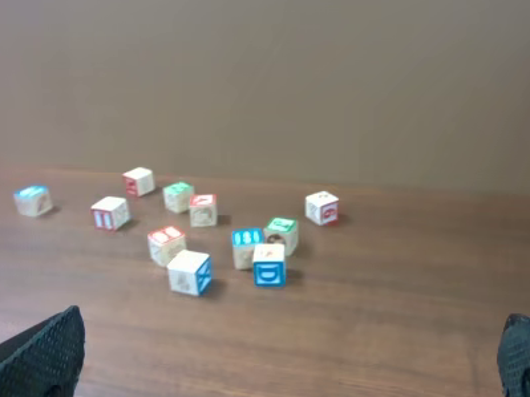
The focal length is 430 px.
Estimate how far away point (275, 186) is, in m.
0.64
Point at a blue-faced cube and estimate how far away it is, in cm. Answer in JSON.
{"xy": [32, 198], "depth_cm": 56.3}
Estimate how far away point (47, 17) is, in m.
0.63
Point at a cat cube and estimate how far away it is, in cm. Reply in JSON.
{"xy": [112, 213], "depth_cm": 52.5}
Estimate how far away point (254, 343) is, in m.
0.35
